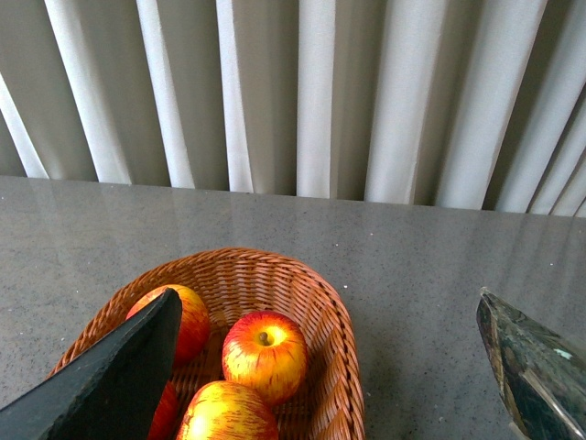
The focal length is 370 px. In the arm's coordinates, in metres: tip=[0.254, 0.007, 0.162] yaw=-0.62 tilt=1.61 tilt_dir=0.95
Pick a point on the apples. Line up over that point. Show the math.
Apples: at (264, 356)
Going straight down, the gripper lands: below the image
Offset right in the image: about -0.025 m
Offset up in the image: about 0.119 m
Image right, in the arm's axes = (cos(yaw), sin(yaw)) = (cos(-0.62), sin(-0.62)) = (0.814, -0.581)
Image up, in the arm's axes = (-sin(yaw), cos(yaw)) = (0.581, 0.814)
Move = offset right * image right + offset up * image up = -0.025 * (0.814, -0.581) + 0.119 * (0.581, 0.814) = (0.049, 0.111) m
New position = tip + move = (0.254, 0.007) + (0.049, 0.111) = (0.303, 0.118) m
Distance to move = sqrt(0.049^2 + 0.111^2) = 0.121 m
Lined up before moving (within 0.02 m)? 0.121 >= 0.02, so no
